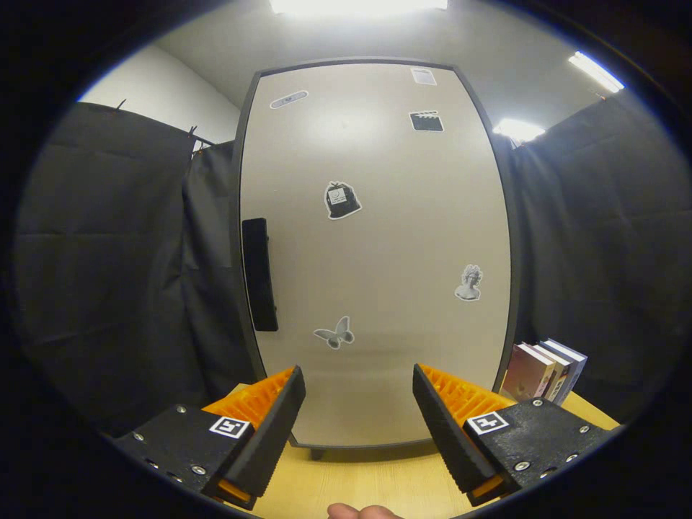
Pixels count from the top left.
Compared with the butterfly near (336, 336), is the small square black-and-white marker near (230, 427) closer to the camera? yes
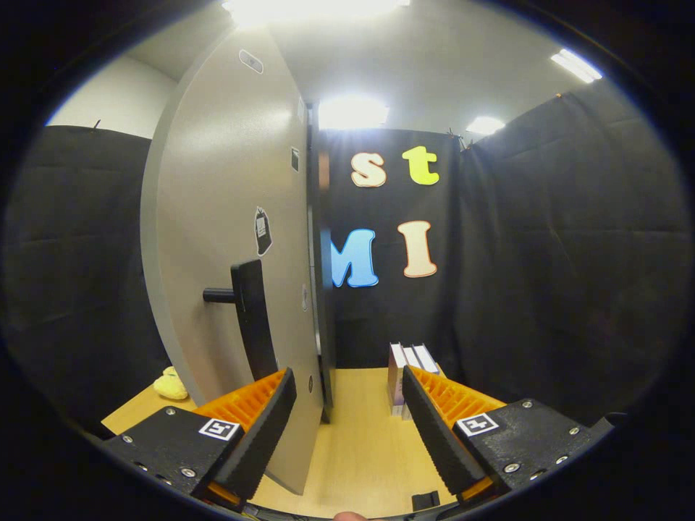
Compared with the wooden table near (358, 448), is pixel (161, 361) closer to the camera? no
